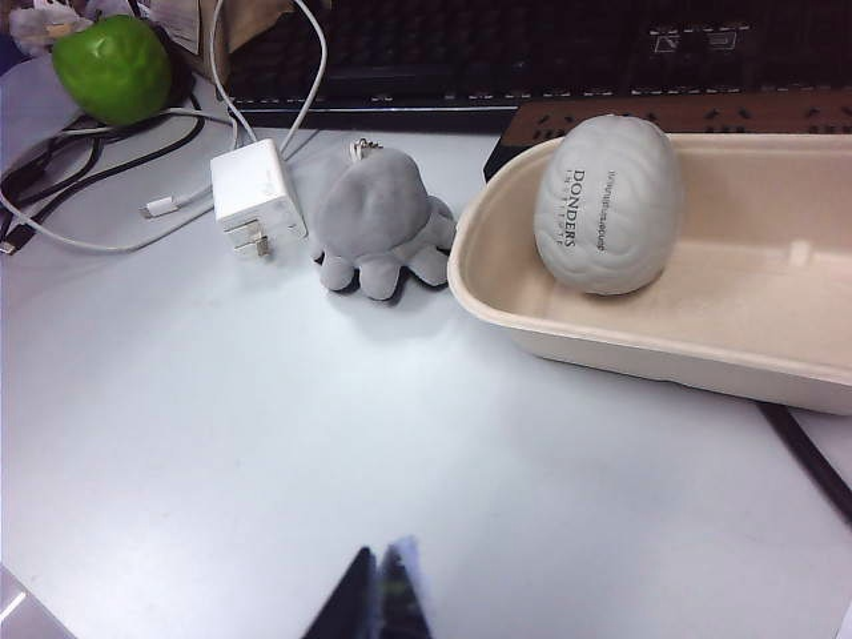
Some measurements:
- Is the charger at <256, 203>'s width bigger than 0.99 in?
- Yes.
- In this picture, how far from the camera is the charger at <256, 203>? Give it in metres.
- 0.340 m.
